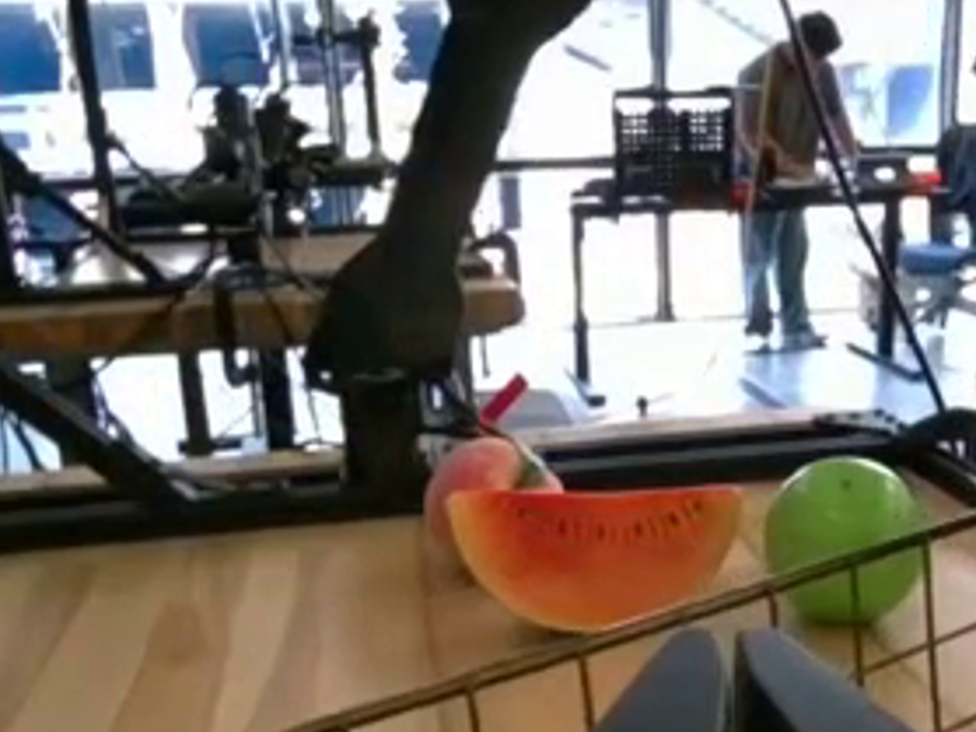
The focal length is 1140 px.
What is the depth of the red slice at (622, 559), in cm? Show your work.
Real span ≈ 12.6 cm
Edge pixels: (467, 562), (723, 558)
Apparent span = √((723 − 467)² + (562 − 558)²) = 256 px
Depth = focal length × real span / apparent span = 1140 × 12.6 / 256 = 56.1 cm
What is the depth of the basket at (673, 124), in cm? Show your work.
Real span ≈ 44.1 cm
Edge pixels: (617, 143), (732, 143)
Apparent span = 732 − 617 = 115 px
Depth = focal length × real span / apparent span = 1140 × 44.1 / 115 = 437.2 cm
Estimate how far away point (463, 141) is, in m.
0.64
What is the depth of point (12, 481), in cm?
79.5
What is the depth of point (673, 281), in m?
4.49
